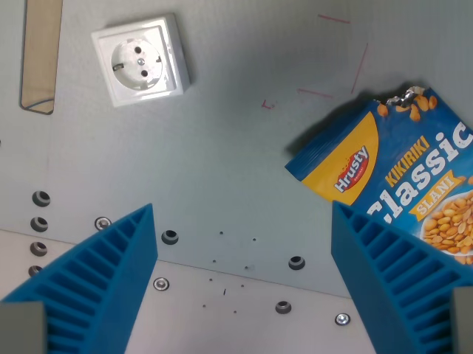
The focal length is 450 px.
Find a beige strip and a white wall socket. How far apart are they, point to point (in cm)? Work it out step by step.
Beige strip: at (38, 55), depth: about 40.3 cm
White wall socket: at (140, 61), depth: about 37.1 cm
Gap in the image plane: about 9.9 cm
Depth gap = 40.3 - 37.1 = 3.2 cm
Distance = sqrt(gap in the image plane^2 + depth gap^2) = sqrt(9.9^2 + 3.2^2) = 10.4 cm
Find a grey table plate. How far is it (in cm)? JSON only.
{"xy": [244, 141], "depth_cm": 43.8}
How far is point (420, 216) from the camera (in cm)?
43.5
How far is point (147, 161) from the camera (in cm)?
44.7
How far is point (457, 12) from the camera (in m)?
0.389
